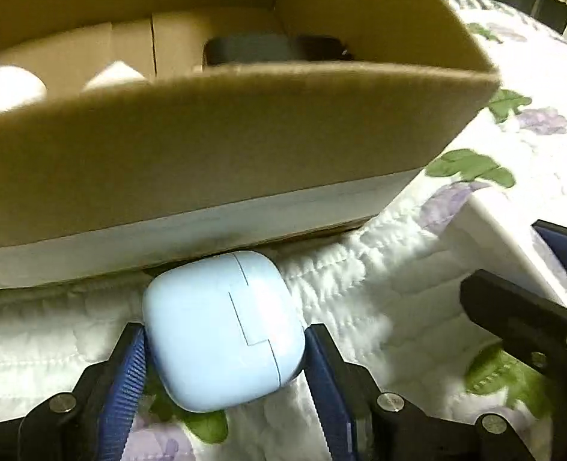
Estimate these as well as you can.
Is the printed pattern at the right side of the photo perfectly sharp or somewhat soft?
Somewhat soft
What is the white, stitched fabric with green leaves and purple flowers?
A quilt or bedspread
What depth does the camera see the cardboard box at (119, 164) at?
approximately 7.0cm
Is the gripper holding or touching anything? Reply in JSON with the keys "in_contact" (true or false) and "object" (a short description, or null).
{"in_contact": true, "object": "light blue rounded case"}
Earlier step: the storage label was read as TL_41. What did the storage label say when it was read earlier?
TL_41
